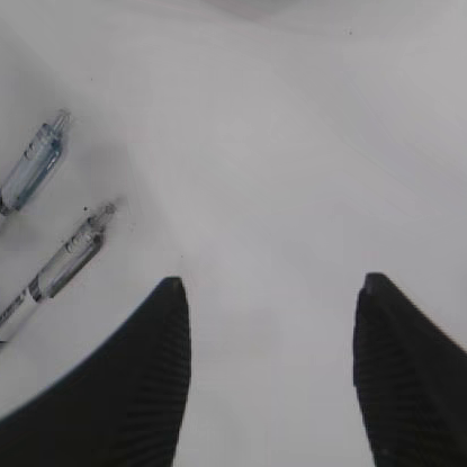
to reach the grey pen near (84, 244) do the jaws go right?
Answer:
No
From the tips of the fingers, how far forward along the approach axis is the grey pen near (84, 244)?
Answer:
157 mm
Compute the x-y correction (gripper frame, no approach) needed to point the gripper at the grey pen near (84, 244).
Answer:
Left: 95 mm; down: 83 mm
